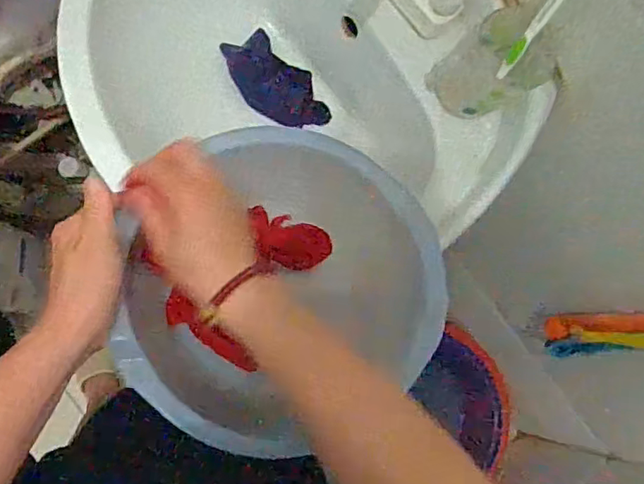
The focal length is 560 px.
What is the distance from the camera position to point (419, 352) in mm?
480

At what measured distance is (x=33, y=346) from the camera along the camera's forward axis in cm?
35.1

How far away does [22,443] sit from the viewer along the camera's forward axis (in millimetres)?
334

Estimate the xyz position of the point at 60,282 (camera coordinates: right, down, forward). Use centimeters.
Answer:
(-18.4, 2.9, 37.1)

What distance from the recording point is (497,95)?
0.620 meters

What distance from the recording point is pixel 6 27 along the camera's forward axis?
71.6cm

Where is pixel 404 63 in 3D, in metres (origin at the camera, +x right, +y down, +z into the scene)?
(0.092, -0.204, 0.658)

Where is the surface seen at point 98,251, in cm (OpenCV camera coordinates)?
(-16.1, 0.7, 38.4)

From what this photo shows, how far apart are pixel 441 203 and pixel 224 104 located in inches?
12.70

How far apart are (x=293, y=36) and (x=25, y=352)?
21.19 inches

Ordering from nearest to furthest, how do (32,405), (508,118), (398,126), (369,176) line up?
(32,405) < (369,176) < (508,118) < (398,126)

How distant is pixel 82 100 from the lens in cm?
55.7

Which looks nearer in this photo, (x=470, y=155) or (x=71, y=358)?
(x=71, y=358)

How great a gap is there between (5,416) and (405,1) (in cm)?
56.3

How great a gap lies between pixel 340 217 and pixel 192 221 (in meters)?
0.150

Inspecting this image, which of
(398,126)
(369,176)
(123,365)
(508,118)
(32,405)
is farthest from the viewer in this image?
(398,126)

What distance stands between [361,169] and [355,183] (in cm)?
1.3

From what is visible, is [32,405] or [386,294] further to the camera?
[386,294]

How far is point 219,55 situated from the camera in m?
0.729

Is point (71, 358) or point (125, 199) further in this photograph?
point (125, 199)

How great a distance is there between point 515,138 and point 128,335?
454mm

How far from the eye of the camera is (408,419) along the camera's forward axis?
471 mm

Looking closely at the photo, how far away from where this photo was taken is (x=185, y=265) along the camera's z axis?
399mm
